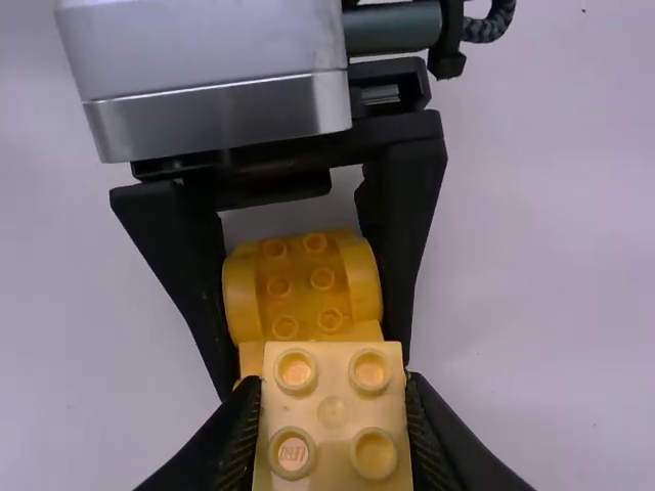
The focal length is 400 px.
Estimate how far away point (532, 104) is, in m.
0.24
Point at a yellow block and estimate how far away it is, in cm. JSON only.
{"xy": [333, 419], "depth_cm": 8.4}
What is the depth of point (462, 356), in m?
0.16
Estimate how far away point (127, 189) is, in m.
0.11
